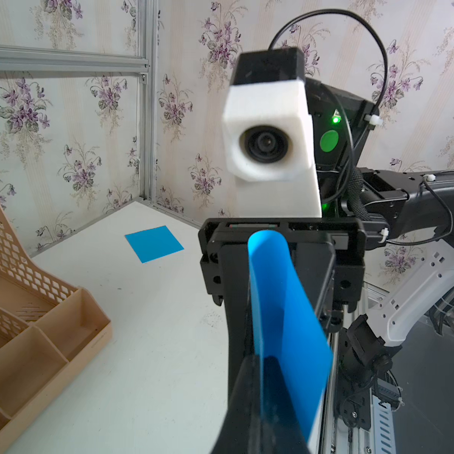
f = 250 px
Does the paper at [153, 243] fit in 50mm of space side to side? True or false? False.
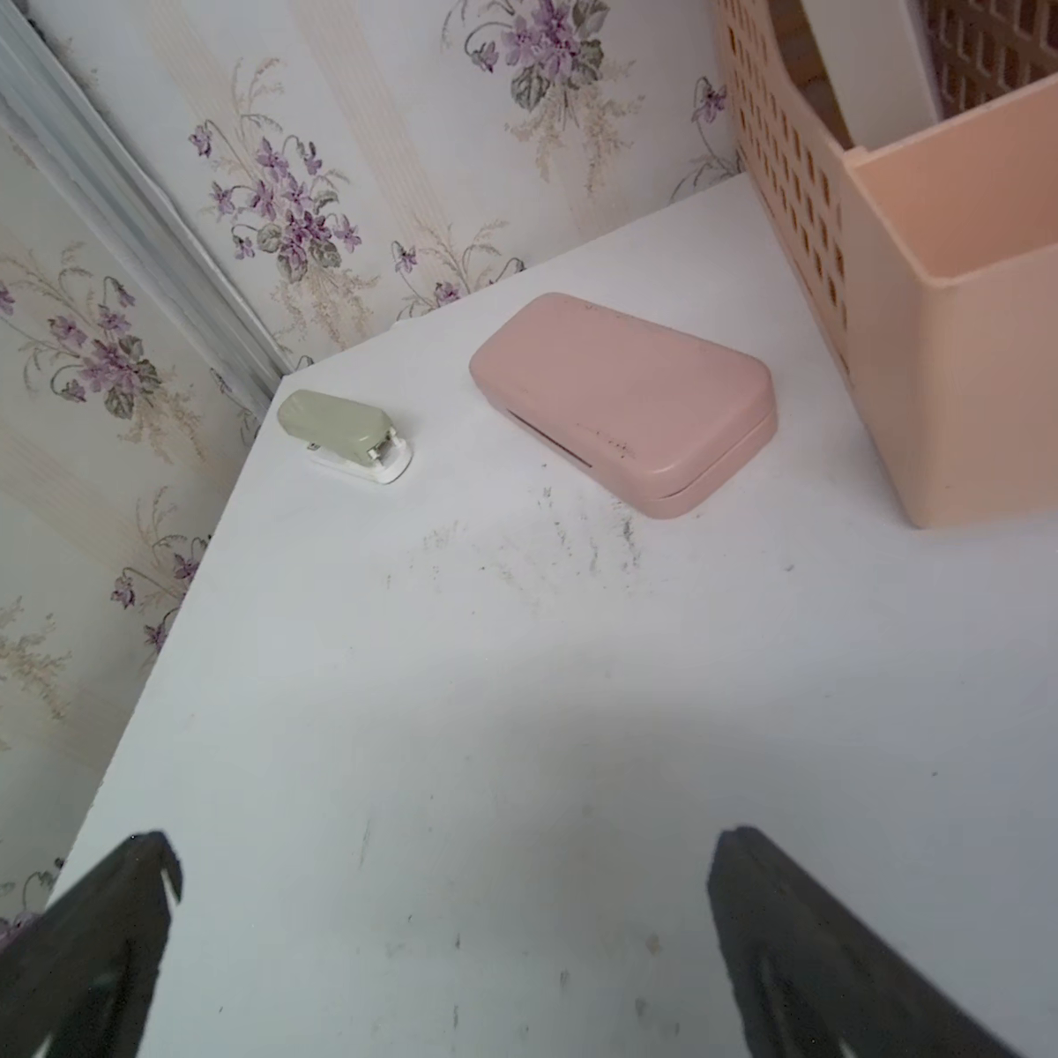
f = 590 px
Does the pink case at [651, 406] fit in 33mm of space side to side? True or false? False.
